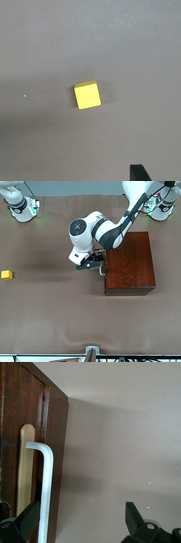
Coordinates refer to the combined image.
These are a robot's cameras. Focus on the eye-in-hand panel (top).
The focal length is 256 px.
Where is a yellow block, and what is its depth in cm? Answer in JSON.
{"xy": [87, 95], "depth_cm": 55.3}
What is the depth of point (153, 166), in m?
0.618
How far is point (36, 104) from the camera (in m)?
0.609
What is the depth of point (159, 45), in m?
0.578
